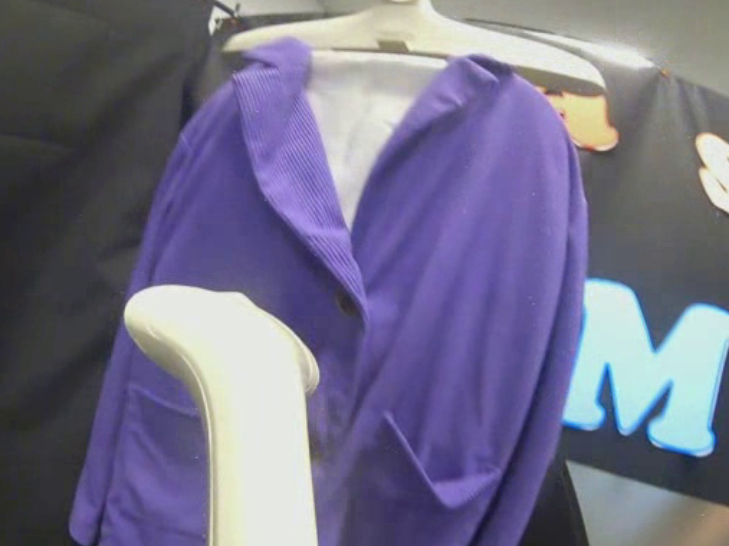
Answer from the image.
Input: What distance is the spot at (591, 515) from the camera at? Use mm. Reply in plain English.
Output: It's about 375 mm away.
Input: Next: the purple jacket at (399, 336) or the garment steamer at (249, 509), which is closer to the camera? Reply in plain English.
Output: The garment steamer is in front.
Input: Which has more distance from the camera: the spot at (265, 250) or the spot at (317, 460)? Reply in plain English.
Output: Looks like the spot at (265, 250).
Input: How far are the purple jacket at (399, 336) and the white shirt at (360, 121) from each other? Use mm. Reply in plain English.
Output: Just about 217 mm.
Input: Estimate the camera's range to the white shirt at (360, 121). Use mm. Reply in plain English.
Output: Estimated at 395 mm.
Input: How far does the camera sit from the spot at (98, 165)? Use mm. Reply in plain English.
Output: 878 mm.
